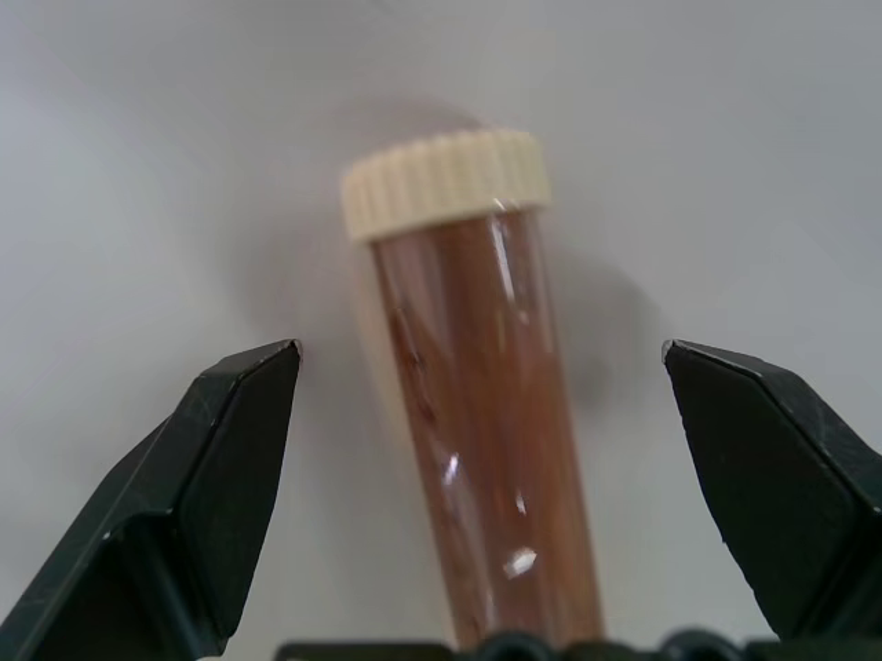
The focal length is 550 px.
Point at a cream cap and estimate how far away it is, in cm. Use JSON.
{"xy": [451, 178], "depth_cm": 8.4}
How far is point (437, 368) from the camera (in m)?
0.09
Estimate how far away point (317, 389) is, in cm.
10.7
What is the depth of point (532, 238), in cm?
9.3
